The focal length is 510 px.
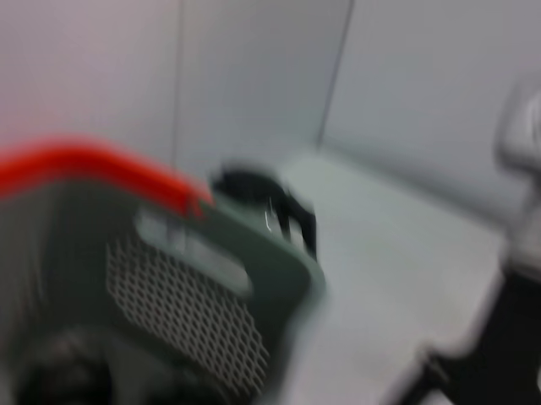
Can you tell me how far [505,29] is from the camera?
2.396 ft

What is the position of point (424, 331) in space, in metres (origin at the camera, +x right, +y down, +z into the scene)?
(0.185, 0.146, 0.602)

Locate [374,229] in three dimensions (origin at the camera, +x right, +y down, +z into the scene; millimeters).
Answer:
(162, 34, 761)

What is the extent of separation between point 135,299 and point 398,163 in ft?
1.840

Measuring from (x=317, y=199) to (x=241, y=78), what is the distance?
24.8cm

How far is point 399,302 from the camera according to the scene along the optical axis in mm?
636

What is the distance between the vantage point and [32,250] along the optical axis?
1.409 ft

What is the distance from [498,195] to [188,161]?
51.1cm

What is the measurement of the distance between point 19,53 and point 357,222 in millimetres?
518

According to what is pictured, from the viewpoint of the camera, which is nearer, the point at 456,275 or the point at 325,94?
the point at 456,275

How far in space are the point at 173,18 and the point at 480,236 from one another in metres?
0.560

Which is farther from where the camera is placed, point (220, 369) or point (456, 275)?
point (456, 275)

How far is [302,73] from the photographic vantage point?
30.13 inches

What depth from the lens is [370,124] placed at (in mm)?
880

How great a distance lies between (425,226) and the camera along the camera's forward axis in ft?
2.601

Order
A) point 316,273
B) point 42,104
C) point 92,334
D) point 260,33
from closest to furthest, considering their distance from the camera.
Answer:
point 316,273 < point 42,104 < point 92,334 < point 260,33

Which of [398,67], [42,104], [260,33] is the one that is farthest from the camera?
[398,67]

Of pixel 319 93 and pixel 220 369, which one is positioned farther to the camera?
pixel 319 93

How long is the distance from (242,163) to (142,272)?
0.304 m

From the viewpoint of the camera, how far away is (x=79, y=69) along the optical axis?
17.09 inches

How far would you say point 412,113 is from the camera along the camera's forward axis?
840 mm

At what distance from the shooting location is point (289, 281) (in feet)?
1.217

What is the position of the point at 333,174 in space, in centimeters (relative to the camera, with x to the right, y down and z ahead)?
(11.7, -5.5, 87.8)
